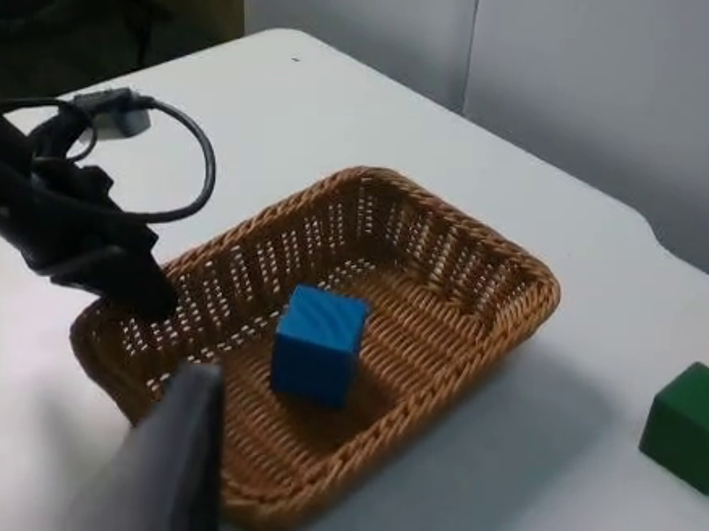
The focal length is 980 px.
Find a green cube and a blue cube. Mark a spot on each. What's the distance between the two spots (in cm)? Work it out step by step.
Green cube: pixel (698, 423), depth: about 59.5 cm
Blue cube: pixel (318, 344), depth: about 61.9 cm
Offset in the image plane: about 22.9 cm
Depth offset = 61.9 - 59.5 = 2.4 cm
Total distance = sqrt(offset in the image plane^2 + depth offset^2) = sqrt(22.9^2 + 2.4^2) = 23.0 cm
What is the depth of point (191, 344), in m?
0.688
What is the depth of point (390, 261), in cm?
77.3
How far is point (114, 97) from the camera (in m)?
0.590
